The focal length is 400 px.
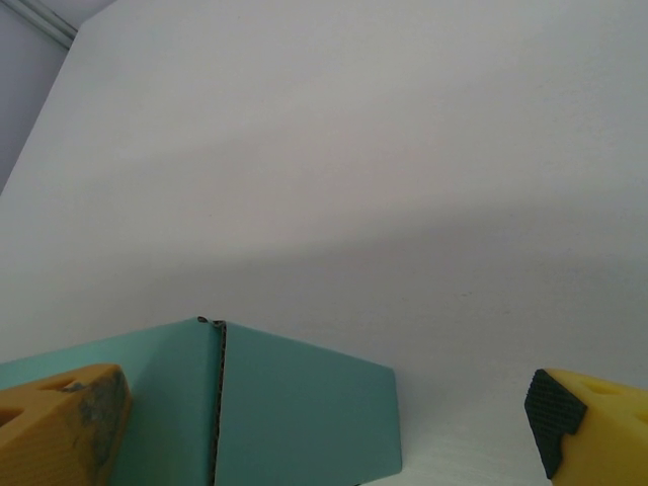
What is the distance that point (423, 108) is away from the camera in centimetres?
21.4

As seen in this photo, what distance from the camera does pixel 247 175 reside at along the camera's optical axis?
0.895 feet

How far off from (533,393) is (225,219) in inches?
8.58

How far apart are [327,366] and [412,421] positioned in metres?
0.058

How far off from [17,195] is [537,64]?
603mm

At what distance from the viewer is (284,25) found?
0.318 metres

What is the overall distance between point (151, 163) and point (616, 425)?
36.6cm

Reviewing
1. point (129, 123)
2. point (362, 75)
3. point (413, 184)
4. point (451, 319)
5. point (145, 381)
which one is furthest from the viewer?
point (129, 123)

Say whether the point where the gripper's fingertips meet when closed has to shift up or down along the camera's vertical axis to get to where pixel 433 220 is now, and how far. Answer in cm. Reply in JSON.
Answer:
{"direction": "up", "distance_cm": 4.6}

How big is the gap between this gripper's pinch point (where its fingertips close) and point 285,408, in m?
0.017

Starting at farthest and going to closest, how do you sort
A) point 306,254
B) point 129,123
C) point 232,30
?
1. point 129,123
2. point 232,30
3. point 306,254

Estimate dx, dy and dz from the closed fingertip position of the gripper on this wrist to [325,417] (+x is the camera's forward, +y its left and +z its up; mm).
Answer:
(25, 1, -17)

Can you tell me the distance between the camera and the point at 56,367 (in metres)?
0.114

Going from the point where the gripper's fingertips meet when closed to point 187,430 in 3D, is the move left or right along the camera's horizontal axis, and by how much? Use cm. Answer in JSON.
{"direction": "left", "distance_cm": 3.0}

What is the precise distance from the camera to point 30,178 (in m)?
0.508

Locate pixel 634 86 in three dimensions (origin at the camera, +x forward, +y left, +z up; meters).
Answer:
(0.161, -0.127, 0.064)

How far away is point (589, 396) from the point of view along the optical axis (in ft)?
0.247

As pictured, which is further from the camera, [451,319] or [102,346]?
[451,319]

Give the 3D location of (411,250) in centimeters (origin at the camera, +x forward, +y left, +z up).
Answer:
(18.8, -4.0, -0.4)

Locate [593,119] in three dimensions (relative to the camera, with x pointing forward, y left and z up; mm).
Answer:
(165, -113, 52)

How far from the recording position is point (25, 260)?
42.5 cm

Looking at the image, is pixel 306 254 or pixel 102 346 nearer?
pixel 102 346

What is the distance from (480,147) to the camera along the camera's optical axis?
0.617ft

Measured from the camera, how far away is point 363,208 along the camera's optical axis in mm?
211

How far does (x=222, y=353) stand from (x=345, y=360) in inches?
2.32

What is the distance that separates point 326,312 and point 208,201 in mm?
138

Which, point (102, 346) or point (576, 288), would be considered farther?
point (576, 288)
